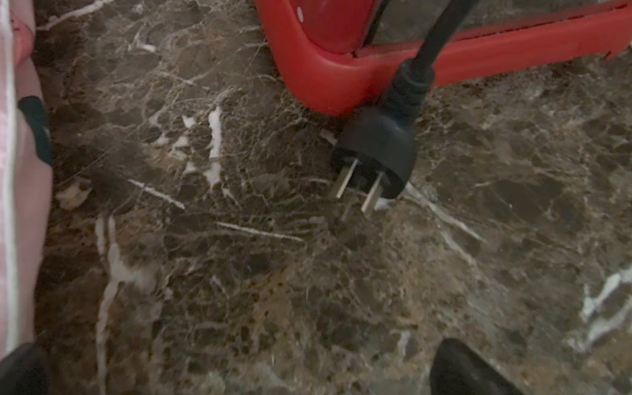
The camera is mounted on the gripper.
Operator: Compute the norm of the vector from the surface at 137,109 to the surface at 611,128.
[a] 0.35 m
[b] 0.24 m
Robot: b
Operator: Find the distance between the surface at 84,292 and the surface at 420,271.
[a] 0.15 m
[b] 0.03 m
[c] 0.07 m
Robot: a
Operator: Give the depth of the surface at 534,213 relative to the camera.
[a] 0.21 m
[b] 0.11 m
Robot: a
